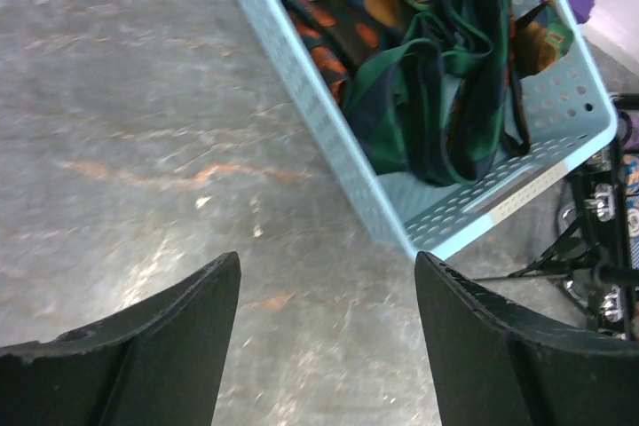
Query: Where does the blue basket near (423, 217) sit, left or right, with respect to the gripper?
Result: right
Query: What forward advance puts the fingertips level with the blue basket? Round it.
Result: approx. 12 centimeters
